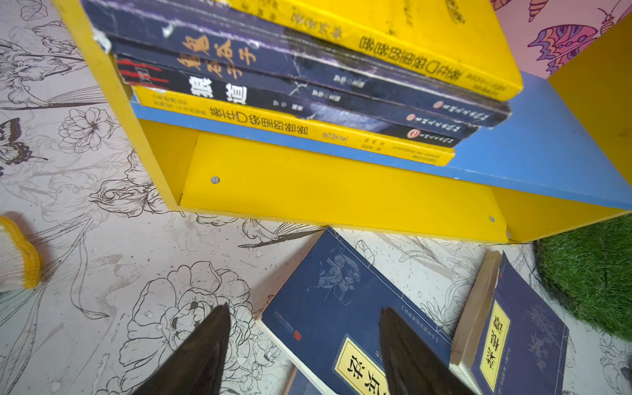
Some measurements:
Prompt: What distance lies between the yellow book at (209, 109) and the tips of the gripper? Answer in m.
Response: That's about 0.113 m.

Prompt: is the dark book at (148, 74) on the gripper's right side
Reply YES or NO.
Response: NO.

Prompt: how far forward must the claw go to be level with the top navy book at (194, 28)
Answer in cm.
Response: Approximately 4.2 cm.

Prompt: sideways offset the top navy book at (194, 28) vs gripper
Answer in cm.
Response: That's 4.3 cm left.

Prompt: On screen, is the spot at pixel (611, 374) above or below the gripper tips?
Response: The spot at pixel (611, 374) appears below the gripper tips in the picture.

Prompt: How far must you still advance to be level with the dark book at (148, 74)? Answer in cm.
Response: I'd say 5.8 cm.

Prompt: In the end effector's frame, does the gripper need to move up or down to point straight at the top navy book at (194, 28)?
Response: It's up in the gripper's frame.

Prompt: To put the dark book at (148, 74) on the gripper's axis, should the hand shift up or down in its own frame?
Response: The gripper should go up.

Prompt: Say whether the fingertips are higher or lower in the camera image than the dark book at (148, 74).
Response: The fingertips are lower in the camera image.

